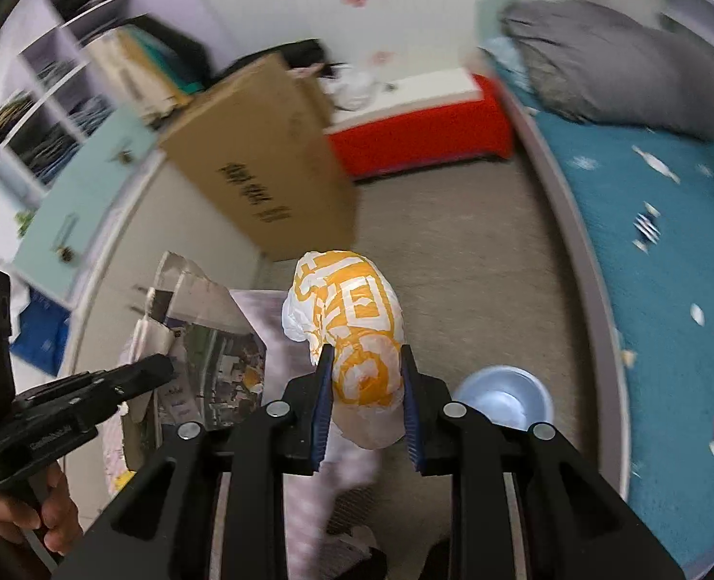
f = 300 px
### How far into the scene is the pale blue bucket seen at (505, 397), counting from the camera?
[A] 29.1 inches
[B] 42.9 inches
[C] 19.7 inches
[A]

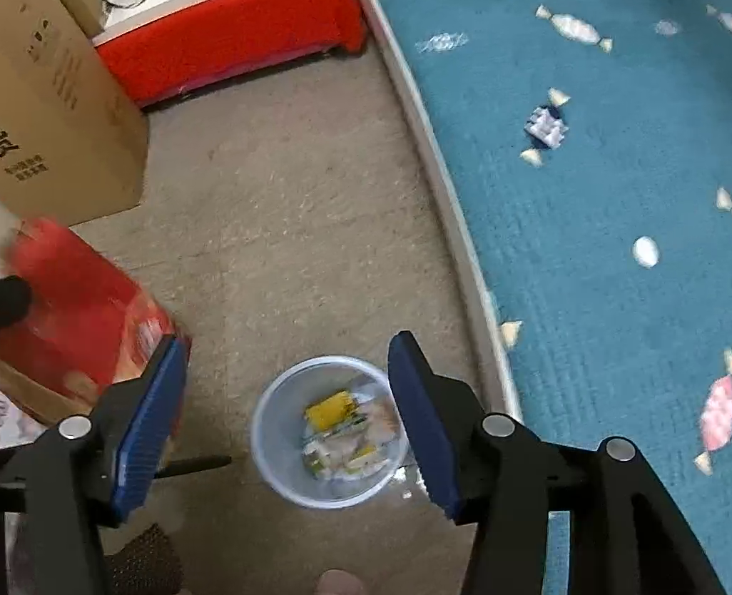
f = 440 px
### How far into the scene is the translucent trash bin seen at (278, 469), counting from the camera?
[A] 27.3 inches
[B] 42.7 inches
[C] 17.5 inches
[A]

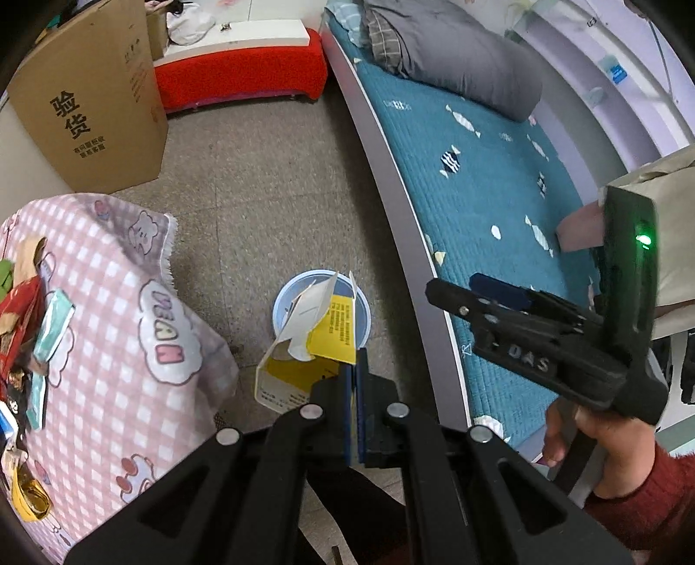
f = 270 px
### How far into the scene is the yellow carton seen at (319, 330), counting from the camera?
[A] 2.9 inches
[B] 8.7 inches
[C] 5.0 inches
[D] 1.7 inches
[C]

